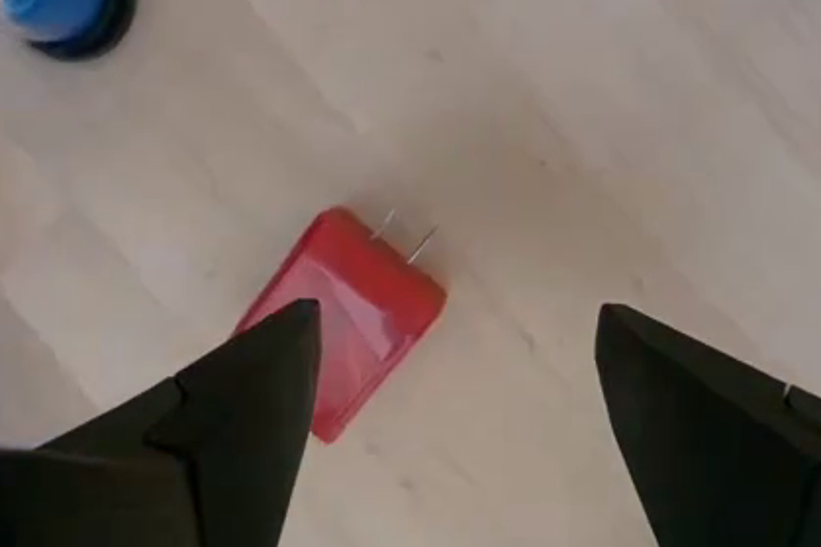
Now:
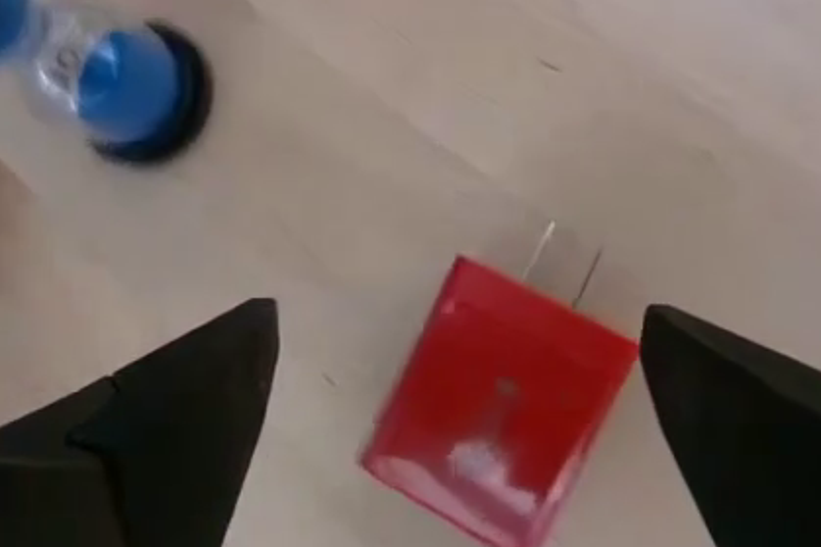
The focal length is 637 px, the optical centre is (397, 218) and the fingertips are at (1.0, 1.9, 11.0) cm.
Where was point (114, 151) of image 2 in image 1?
[40, 47]
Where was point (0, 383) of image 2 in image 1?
out of view
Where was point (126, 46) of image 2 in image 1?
out of view
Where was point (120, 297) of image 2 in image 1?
[34, 172]
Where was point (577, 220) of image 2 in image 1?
[423, 193]
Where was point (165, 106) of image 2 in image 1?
[89, 12]
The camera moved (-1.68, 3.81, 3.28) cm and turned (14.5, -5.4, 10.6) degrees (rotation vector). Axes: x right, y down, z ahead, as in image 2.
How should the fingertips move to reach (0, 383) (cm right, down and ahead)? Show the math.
In image 1: out of view, so can't triangulate
Depth: about 20.6 cm
Right of the camera: about -13.0 cm
Down from the camera: about 5.4 cm
Offset = (right, down, depth) - fingertips = (-13.0, 5.4, 20.6) - (1.0, 1.9, 11.0) = (-14.0, 3.5, 9.6) cm
Between the fingers? no
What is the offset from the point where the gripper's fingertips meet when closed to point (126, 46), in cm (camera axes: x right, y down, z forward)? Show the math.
In image 1: out of view, so can't triangulate
Depth: about 17.7 cm
Right of the camera = (x - centre x) * depth / focal length = (126 - 397) * 17.7 / 637 = -7.5 cm
Down from the camera = (y - centre y) * depth / focal length = (46 - 218) * 17.7 / 637 = -4.8 cm
Offset = (right, down, depth) - fingertips = (-7.5, -4.8, 17.7) - (1.0, 1.9, 11.0) = (-8.5, -6.7, 6.7) cm
Between the fingers? no
